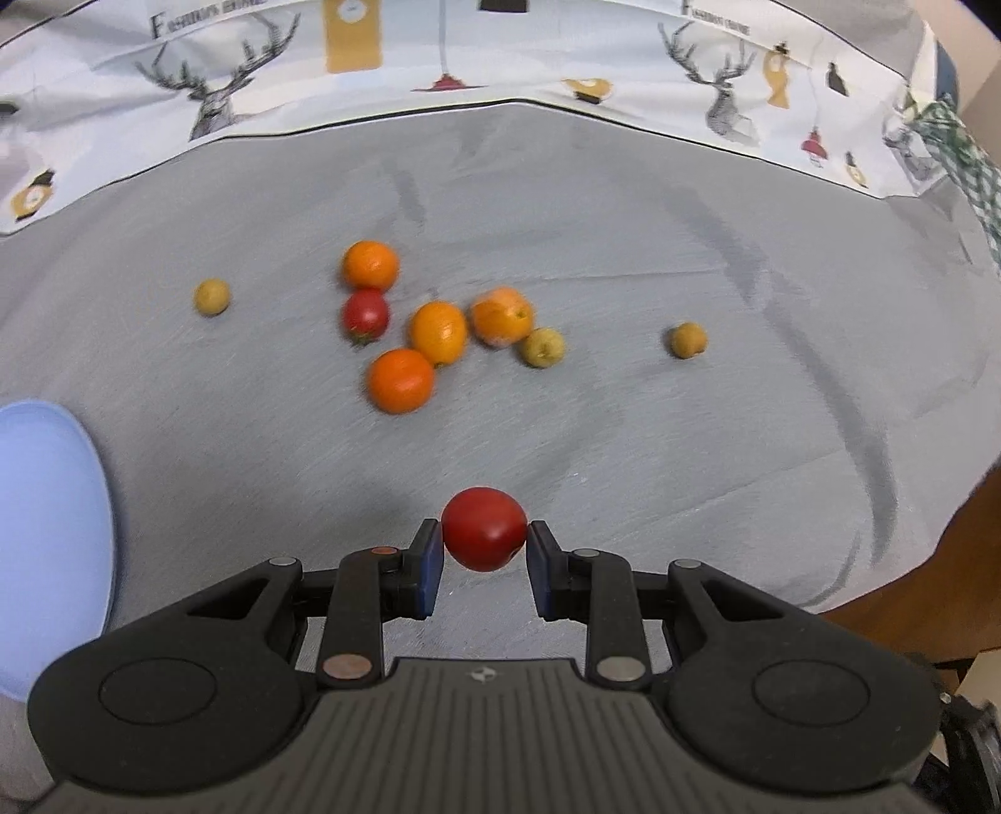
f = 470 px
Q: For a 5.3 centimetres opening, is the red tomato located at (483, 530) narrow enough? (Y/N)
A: Y
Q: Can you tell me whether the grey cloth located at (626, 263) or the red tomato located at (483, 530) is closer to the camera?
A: the red tomato
